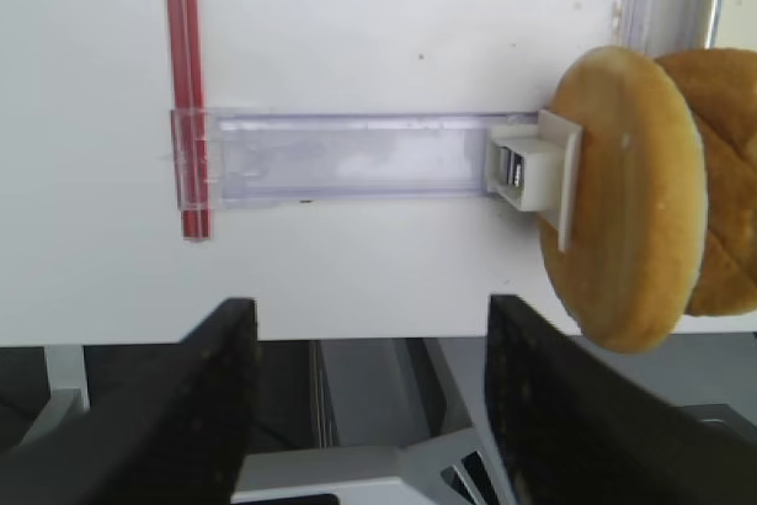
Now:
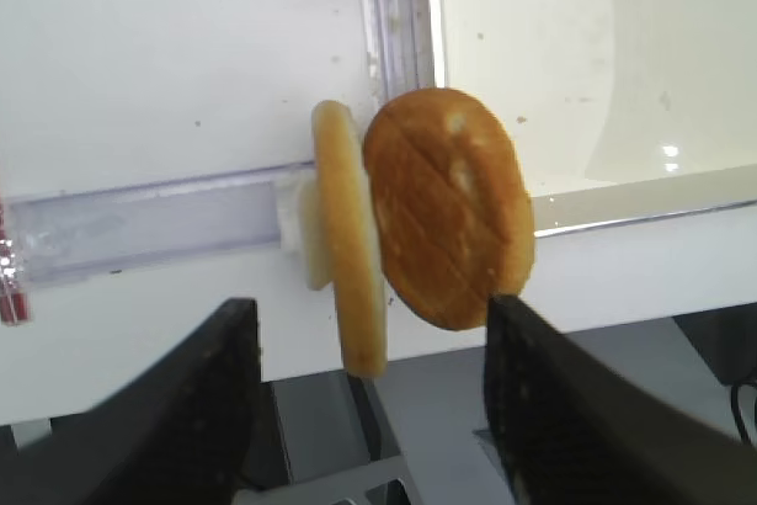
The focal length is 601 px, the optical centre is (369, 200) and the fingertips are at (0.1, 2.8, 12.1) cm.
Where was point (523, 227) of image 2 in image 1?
out of view
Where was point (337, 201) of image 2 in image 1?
[674, 156]
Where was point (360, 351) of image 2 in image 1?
[651, 324]
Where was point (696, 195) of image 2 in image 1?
out of view
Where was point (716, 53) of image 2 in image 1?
out of view
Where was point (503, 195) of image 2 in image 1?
out of view
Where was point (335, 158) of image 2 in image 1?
[667, 108]
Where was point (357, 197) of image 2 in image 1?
[693, 156]
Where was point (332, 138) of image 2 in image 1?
[658, 86]
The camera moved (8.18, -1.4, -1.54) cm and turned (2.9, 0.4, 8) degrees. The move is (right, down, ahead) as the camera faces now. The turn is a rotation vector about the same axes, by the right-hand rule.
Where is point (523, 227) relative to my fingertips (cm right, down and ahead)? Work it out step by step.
Same point in image 1: out of view, so can't triangulate
Estimated depth ~ 18.5 cm
Right of the camera = (x - centre x) * depth / focal length = (523 - 369) * 18.5 / 601 = 4.7 cm
Down from the camera = (y - centre y) * depth / focal length = (227 - 200) * 18.5 / 601 = 0.8 cm
Offset = (right, down, depth) - fingertips = (4.7, 0.8, 18.5) - (0.1, 2.8, 12.1) = (4.6, -2.0, 6.4) cm
Is that point where the fingertips would close? no
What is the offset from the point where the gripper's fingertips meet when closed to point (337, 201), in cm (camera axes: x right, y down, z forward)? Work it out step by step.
Same point in image 1: (674, 156)
Lens distortion: small
Corrected for the turn = (674, 156) rotated by (-2.9, -0.4, -8) degrees = (661, 145)
Shift in x = 661 - 337 = 324 px
Pixels from centre = 661 - 369 = 292 px
Depth = (focal length * move right - pixels from centre * move ahead) / shift = (601 * 8.18 - 292 * (-1.54)) / 324 = (4916.18 - (-449.68)) / 324 = 5365.86 / 324 = 16.6 cm
Right of the camera = (x - centre x) * depth / focal length = (337 - 369) * 16.6 / 601 = -0.9 cm
Down from the camera = (y - centre y) * depth / focal length = (201 - 200) * 16.6 / 601 = 0.0 cm
Offset = (right, down, depth) - fingertips = (-0.9, 0.0, 16.6) - (0.1, 2.8, 12.1) = (-1.0, -2.8, 4.5) cm
Is that point where the fingertips would close? no
